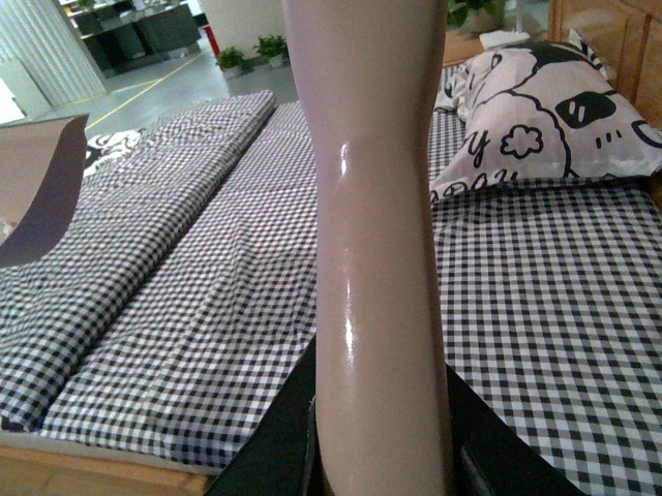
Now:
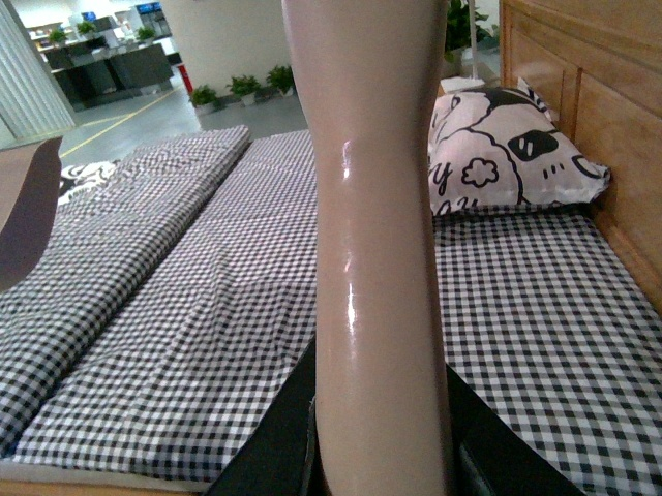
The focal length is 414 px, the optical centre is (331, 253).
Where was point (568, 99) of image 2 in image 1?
[630, 53]
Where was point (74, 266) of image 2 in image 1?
[97, 240]
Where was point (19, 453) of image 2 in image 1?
[45, 428]
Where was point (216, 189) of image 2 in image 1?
[239, 159]
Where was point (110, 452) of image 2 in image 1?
[129, 432]
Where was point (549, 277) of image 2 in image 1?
[597, 261]
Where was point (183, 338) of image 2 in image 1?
[202, 317]
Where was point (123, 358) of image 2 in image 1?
[143, 336]
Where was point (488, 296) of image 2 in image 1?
[526, 281]
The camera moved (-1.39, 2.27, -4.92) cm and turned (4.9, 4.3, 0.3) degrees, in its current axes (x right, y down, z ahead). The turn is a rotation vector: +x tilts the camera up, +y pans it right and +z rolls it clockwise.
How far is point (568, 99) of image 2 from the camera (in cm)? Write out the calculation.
Same point in image 1: (630, 53)
Lens distortion: small
With the camera's turn undone = (630, 53) rotated by (-4.9, -4.3, -0.3) degrees = (575, 102)
Shift in x = 575 - 568 = 7 px, too small to triangulate
Estimated depth: about 82.9 cm
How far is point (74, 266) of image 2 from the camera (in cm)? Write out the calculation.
Same point in image 1: (97, 240)
Lens distortion: small
With the camera's turn undone = (97, 240) rotated by (-4.9, -4.3, -0.3) degrees = (54, 277)
Shift in x = 54 - 74 = -20 px
Pixels from centre = 54 - 331 = -277 px
Depth = (focal length * move right - pixels from centre * move ahead) / shift = (414 * (-1.39) - (-277) * (-4.92)) / (-20) = (-575.46 - 1362.84) / (-20) = -1938.3 / (-20) = 96.9 cm
